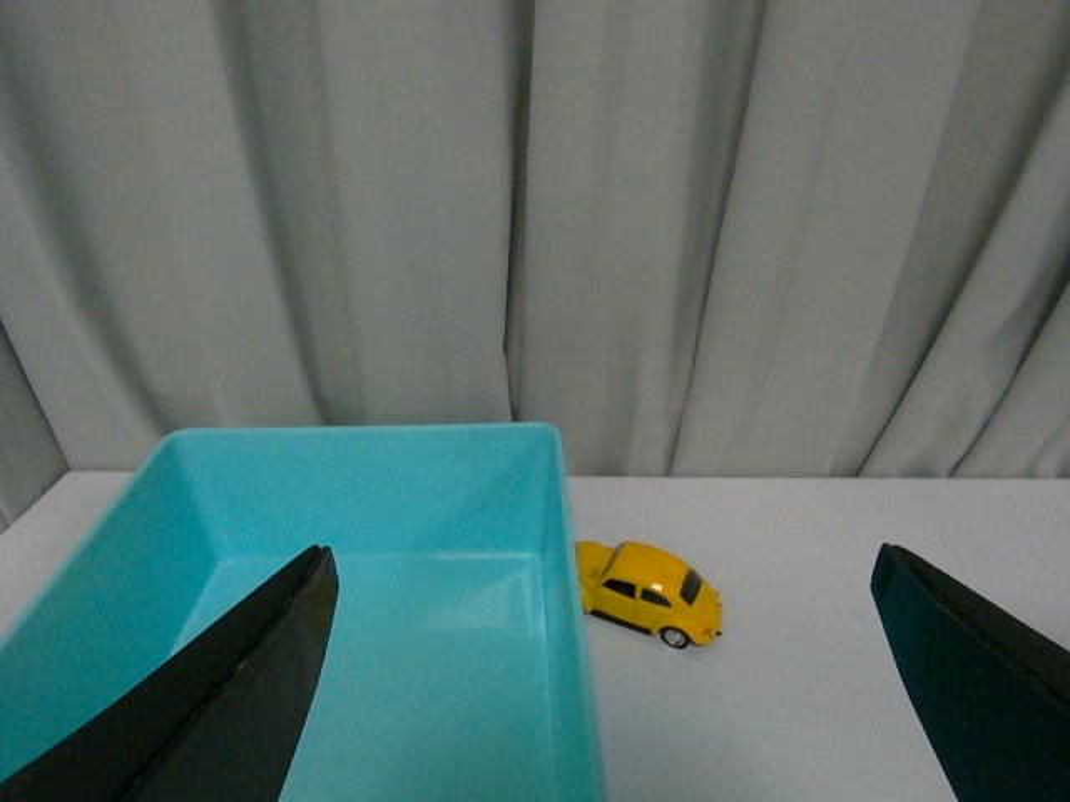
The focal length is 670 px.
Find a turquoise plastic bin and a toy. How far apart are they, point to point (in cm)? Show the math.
Turquoise plastic bin: at (455, 694), depth ≈ 36.5 cm
Toy: at (637, 585), depth ≈ 38.9 cm
Difference in the image plane ≈ 11.7 cm
Depth difference = 38.9 − 36.5 = 2.4 cm
Distance = √(difference in the image plane² + depth difference²) = √(11.7² + 2.4²) = 11.9 cm
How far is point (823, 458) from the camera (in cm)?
53.0
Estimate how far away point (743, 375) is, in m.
0.48
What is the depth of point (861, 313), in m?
0.45
